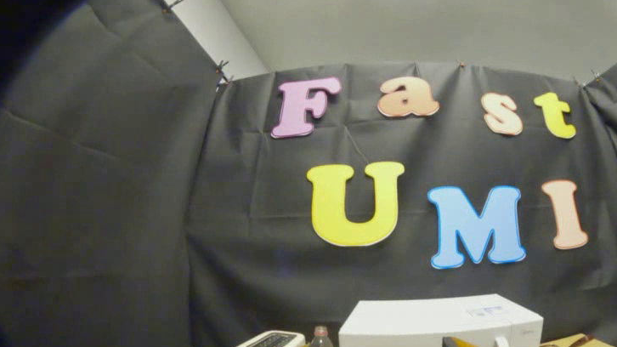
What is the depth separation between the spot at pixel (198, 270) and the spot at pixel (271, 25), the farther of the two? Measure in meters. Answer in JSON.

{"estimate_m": 1.468}

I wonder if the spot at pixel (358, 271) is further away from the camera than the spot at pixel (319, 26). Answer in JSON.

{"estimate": false}

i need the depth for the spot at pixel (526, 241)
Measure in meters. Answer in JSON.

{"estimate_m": 0.731}

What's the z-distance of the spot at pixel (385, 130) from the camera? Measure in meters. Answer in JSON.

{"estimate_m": 1.068}

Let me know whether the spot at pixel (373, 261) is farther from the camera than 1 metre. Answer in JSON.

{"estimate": false}

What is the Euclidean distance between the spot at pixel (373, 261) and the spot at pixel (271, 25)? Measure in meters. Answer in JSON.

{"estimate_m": 2.724}

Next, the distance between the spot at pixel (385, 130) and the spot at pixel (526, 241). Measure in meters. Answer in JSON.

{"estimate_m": 0.752}

